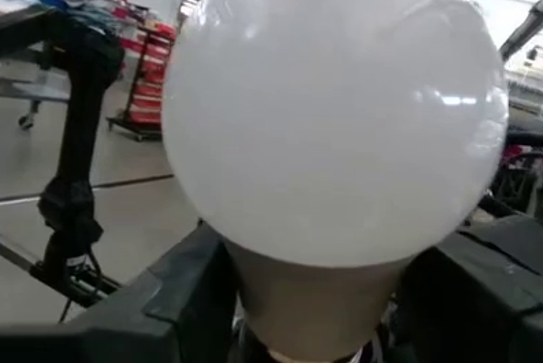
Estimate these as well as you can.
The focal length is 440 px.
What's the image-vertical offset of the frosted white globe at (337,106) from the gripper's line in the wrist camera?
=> Up 4.1 cm.
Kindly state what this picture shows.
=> The picture shows a close view of a bulb-like white object between dark gripper jaws in an indoor workspace.
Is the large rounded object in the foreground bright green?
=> No, it is white.
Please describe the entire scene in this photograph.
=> A rounded, glossy white object with a narrower tan or grey base fills the centre of the view, between two dark gripper jaws. Behind it is an indoor workspace with a pale floor, a black jointed mechanical arm on the left and a rack holding red items. Further equipment and clutter are visible in the background.
